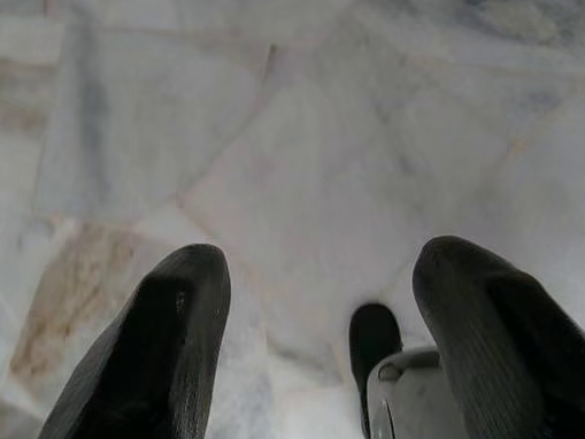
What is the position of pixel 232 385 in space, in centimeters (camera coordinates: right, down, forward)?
(-8.8, 24.6, 68.1)

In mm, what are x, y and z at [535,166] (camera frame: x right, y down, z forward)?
(342, -75, 658)

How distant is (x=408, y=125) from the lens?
2.269ft

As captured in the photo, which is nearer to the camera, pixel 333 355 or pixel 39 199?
pixel 333 355

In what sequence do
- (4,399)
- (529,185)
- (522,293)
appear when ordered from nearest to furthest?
(522,293)
(529,185)
(4,399)

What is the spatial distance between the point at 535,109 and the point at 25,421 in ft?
2.981

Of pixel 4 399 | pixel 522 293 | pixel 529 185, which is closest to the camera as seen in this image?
pixel 522 293

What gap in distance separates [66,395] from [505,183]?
688 millimetres

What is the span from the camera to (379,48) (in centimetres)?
71.2

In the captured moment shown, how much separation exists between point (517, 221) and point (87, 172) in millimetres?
666

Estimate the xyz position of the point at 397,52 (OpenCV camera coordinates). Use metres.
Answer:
(0.158, -0.253, 0.707)

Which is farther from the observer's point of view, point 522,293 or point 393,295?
point 393,295

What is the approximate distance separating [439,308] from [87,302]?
2.427 ft

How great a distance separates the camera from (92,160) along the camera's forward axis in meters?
0.764

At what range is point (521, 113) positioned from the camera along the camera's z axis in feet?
2.193

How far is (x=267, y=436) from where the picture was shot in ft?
2.192

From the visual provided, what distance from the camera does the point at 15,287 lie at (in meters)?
0.754

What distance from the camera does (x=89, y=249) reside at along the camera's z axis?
2.437 feet

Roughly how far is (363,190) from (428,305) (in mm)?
598

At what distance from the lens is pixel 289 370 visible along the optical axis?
2.206 ft

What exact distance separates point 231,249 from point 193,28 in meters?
0.376

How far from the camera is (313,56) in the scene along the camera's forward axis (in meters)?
0.727

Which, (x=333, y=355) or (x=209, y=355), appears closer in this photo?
(x=209, y=355)
